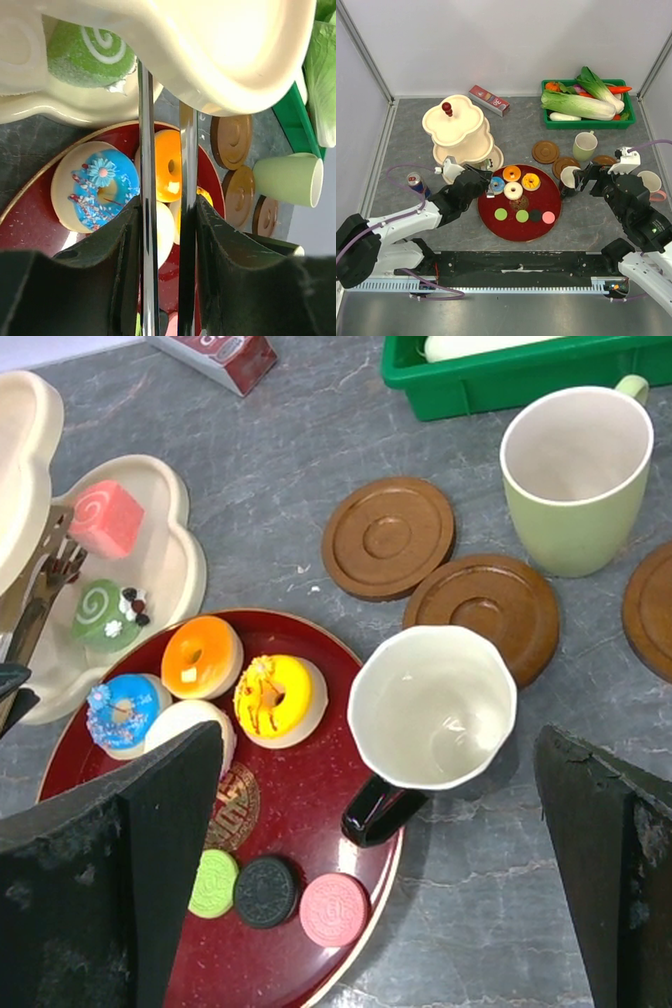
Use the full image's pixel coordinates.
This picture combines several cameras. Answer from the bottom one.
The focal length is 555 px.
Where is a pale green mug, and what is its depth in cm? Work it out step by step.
Location: (576, 473)
Edge pixels: (576, 387), (576, 576)
Apparent size = 576 - 387 = 189 px
Actual size ≈ 11.7 cm
Distance = focal length * actual size / apparent size = 555 * 11.7 / 189 = 34.4 cm
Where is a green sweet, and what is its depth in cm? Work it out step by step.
Location: (213, 881)
Edge pixels: (207, 918), (223, 852)
Apparent size = sqrt((223 - 207)^2 + (918 - 852)^2) = 68 px
Actual size ≈ 4.4 cm
Distance = focal length * actual size / apparent size = 555 * 4.4 / 68 = 35.9 cm
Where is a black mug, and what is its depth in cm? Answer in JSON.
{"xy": [428, 705], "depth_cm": 33.6}
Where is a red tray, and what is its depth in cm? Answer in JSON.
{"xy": [286, 817], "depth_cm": 38.7}
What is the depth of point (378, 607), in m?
0.429
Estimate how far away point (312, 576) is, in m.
0.459
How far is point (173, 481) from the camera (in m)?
0.530
